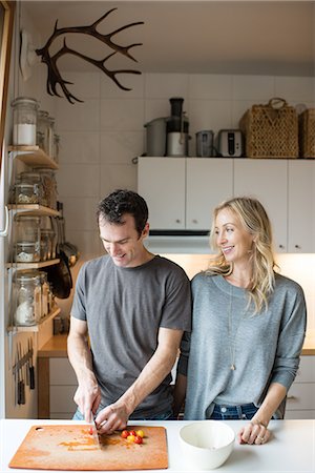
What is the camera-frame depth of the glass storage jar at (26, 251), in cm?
242.2
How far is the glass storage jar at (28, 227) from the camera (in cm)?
247.9
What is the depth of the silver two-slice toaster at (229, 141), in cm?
346.7
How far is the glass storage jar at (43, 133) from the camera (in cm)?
264.8
